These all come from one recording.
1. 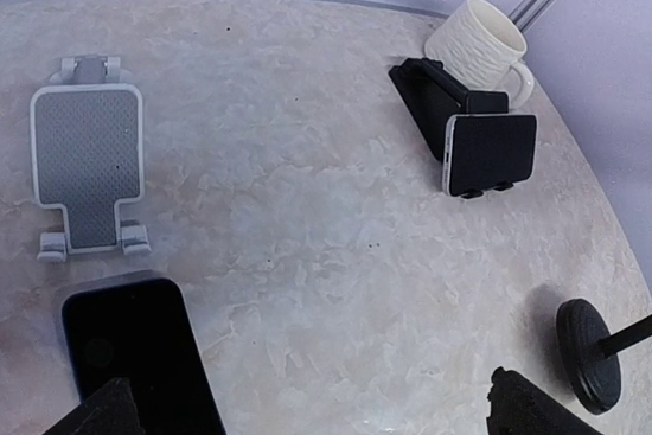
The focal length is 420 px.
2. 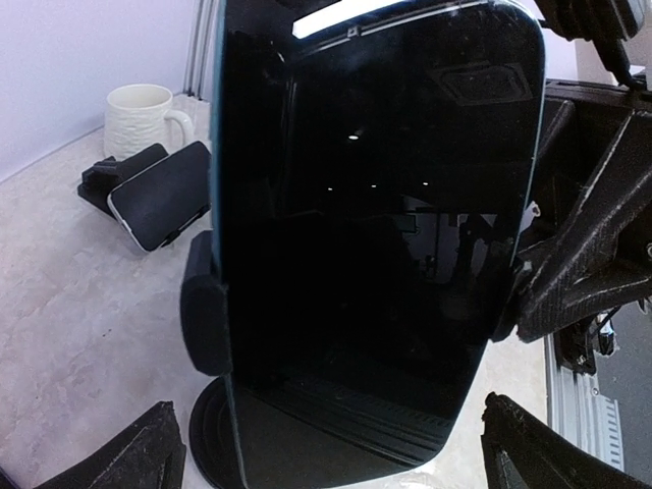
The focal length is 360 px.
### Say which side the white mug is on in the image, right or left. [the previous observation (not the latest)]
right

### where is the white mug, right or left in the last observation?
left

